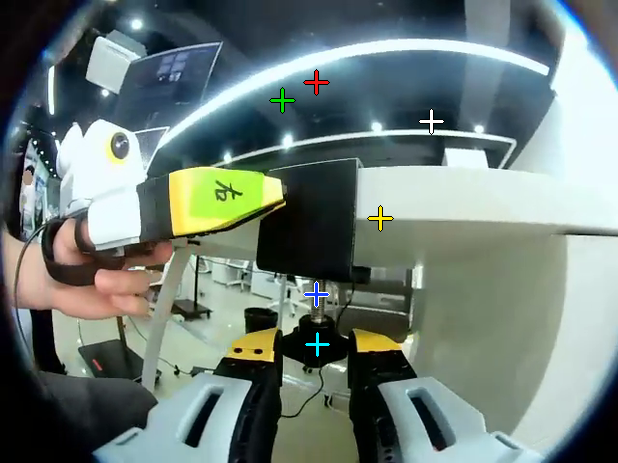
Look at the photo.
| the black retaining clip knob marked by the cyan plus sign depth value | 9.7 cm |
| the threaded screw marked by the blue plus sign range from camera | 10.2 cm |
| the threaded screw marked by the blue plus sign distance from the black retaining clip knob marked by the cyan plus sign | 2.9 cm |
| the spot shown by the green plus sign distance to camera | 257.2 cm |
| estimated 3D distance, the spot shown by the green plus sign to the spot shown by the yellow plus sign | 323.9 cm |
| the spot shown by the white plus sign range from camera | 245.8 cm |
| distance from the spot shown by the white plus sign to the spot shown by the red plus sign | 180.5 cm |
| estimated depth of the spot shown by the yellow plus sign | 7.7 cm |
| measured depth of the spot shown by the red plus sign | 220.5 cm |
